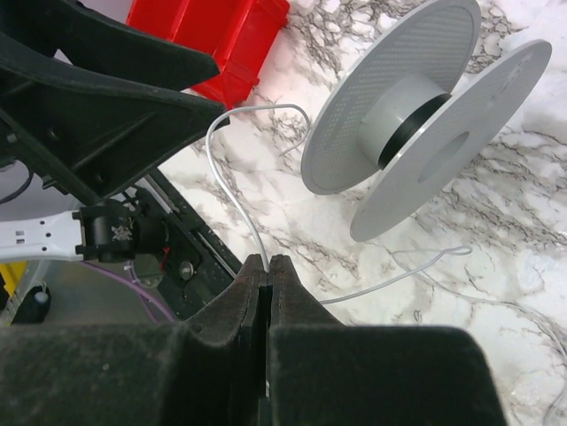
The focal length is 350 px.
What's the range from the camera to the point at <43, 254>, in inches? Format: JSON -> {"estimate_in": 17.3}
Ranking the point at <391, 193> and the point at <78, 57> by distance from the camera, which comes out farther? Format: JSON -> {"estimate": "point at <391, 193>"}
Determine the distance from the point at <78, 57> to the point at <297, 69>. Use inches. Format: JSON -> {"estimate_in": 12.9}
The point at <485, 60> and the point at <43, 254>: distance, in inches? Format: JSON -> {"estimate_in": 22.3}
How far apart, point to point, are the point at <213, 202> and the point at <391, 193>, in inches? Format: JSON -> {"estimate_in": 13.7}
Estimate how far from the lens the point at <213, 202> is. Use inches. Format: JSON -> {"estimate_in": 21.6}
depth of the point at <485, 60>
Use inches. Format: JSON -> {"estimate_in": 14.3}
